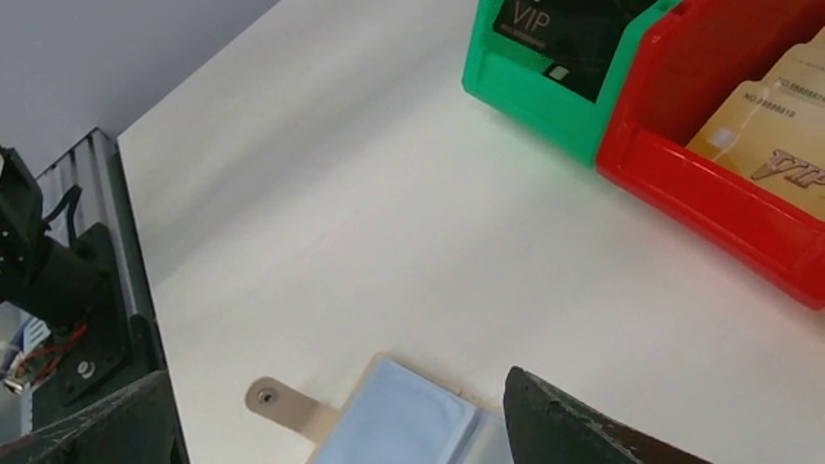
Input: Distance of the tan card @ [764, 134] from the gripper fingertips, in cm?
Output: 24.6 centimetres
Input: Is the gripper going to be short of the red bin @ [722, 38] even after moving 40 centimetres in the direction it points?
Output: No
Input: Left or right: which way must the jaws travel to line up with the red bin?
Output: Right
